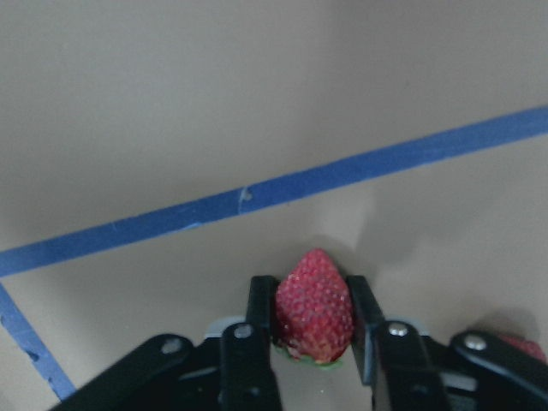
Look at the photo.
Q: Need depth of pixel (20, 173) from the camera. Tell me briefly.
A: 12.6 centimetres.
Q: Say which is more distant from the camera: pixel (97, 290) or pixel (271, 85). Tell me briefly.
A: pixel (97, 290)
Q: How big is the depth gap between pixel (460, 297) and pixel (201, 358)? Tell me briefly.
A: 5.3 centimetres more distance.
